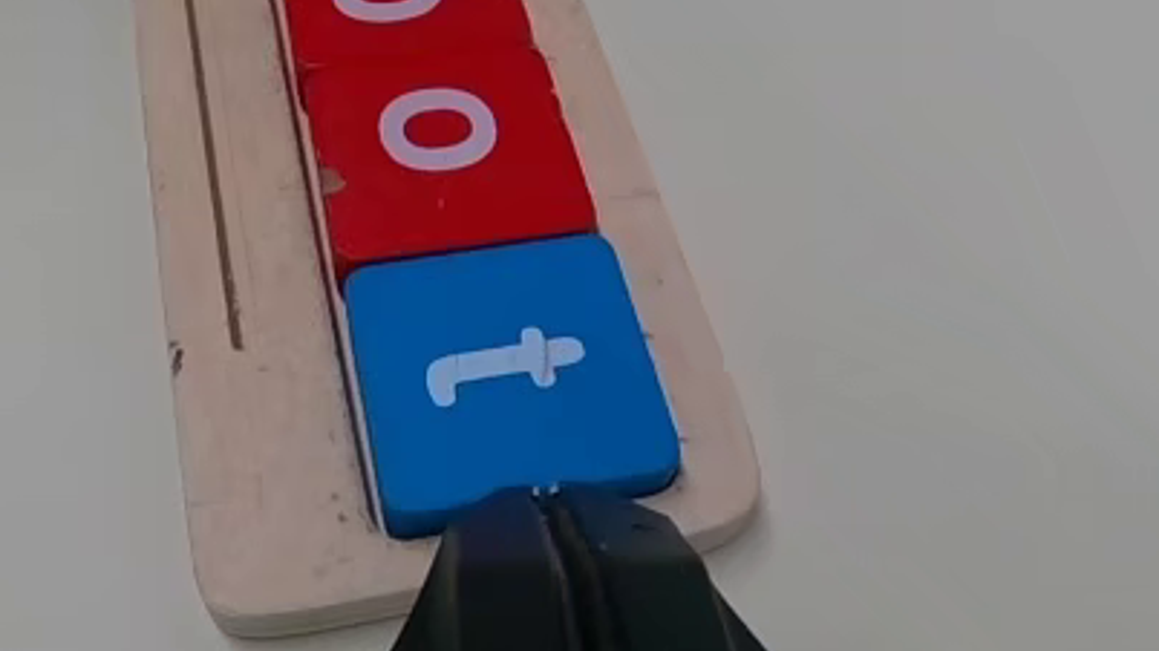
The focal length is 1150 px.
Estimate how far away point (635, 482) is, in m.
0.124
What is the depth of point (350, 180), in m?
0.142
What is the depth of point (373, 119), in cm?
14.7
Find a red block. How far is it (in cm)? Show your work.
Pixel: (442, 151)
Edges: (320, 177), (566, 128)
Size in the image = √((566 - 320)² + (177 - 128)²) = 251 px
True size ≈ 3.2 cm
Distance = focal length · true size / size in the image = 1150 · 3.2 / 251 = 14.7 cm
